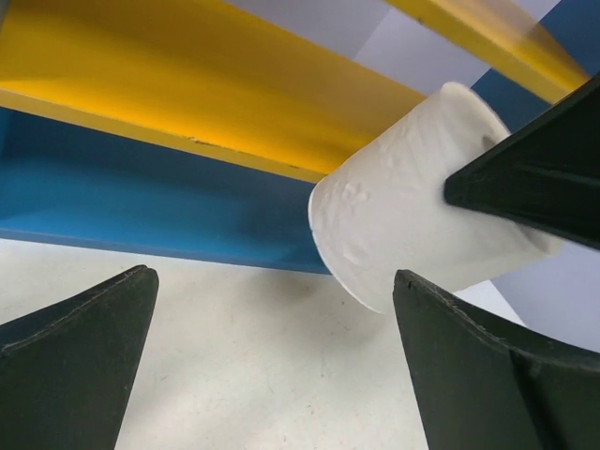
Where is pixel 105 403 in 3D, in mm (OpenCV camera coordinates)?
(-53, 49, 108)

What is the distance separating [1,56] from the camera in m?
0.210

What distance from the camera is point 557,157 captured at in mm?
154

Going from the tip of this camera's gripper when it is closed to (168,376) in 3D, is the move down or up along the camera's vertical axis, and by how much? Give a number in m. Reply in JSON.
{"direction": "down", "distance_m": 0.096}

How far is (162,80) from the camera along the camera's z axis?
27.0 centimetres

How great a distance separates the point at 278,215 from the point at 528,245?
293mm

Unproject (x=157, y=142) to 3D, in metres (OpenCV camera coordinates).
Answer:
(-0.089, -0.051, 0.251)

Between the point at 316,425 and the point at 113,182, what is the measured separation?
0.279 meters

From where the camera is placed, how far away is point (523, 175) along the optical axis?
16.5cm

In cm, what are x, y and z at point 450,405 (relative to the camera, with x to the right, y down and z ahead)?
(3.6, 4.3, 9.8)

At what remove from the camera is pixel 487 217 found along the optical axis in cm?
18.9

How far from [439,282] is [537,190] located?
77 mm

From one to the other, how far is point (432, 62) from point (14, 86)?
654mm

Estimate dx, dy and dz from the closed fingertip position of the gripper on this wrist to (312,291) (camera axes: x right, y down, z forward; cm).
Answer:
(2.3, 5.2, 28.3)

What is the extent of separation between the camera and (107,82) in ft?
0.792

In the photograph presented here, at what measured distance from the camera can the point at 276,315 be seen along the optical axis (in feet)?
1.274

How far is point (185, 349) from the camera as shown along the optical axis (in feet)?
1.057

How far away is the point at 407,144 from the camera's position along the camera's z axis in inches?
8.21

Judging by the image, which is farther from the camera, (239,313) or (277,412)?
(239,313)

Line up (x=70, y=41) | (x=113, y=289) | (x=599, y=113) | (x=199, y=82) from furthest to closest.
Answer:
(x=199, y=82), (x=70, y=41), (x=599, y=113), (x=113, y=289)

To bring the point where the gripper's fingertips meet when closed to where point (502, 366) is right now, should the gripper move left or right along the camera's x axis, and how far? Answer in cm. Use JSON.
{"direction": "right", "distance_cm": 4.7}

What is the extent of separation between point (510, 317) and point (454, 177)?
1.723ft

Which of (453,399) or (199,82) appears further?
(199,82)

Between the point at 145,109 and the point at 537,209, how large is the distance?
0.217 metres

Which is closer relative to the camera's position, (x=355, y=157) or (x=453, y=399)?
(x=453, y=399)

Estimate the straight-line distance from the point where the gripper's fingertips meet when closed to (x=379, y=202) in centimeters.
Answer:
9.2

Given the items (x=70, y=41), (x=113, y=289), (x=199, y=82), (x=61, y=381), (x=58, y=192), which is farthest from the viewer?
(x=58, y=192)
